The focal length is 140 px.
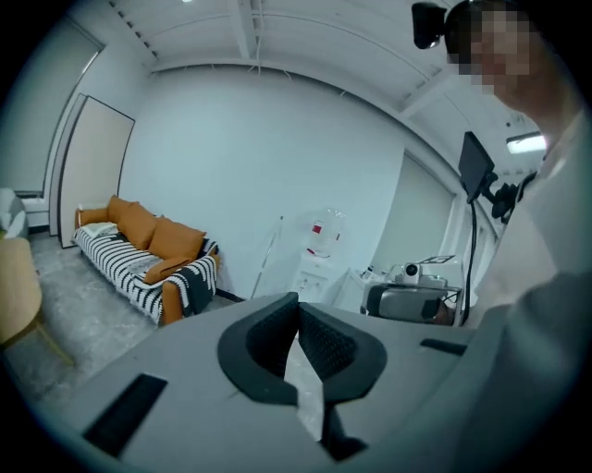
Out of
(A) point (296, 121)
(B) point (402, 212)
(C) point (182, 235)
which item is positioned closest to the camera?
(C) point (182, 235)

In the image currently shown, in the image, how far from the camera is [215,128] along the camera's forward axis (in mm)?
1174

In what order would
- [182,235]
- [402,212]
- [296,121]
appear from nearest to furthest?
[182,235] → [296,121] → [402,212]

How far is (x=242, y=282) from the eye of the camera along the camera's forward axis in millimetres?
1429

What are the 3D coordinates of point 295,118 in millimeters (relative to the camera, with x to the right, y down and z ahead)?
(-16, -1220, 1229)

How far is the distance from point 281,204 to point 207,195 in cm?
78.0

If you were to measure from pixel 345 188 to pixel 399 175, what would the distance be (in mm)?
772

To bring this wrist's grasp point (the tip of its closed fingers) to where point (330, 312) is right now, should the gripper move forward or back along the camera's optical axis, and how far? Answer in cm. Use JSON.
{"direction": "back", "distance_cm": 2.1}

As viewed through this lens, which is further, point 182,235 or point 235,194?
point 235,194

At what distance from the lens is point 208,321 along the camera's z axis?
2.50 inches

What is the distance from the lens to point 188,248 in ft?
3.346

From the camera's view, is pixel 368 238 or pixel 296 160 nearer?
pixel 296 160

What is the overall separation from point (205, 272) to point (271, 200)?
2.860ft

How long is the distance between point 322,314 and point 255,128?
1668mm

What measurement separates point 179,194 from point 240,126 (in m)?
0.989

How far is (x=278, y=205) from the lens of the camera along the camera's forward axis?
134.4 centimetres

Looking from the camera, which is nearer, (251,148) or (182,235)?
(182,235)

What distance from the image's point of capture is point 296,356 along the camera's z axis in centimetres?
101.7

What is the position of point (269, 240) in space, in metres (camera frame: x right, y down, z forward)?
(-0.274, 0.067, 1.383)

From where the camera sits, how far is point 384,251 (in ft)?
5.254

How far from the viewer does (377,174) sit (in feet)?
4.515

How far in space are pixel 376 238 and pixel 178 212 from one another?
7.358 feet

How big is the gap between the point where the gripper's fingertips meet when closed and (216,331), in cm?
7.2

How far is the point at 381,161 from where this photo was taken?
1.359 metres

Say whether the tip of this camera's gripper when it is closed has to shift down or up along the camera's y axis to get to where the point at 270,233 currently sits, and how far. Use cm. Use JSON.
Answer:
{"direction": "up", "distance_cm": 6.1}

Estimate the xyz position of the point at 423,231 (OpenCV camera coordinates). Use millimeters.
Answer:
(1888, -39, 1677)

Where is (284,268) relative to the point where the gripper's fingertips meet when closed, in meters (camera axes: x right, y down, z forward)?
(-0.139, 0.307, 1.324)
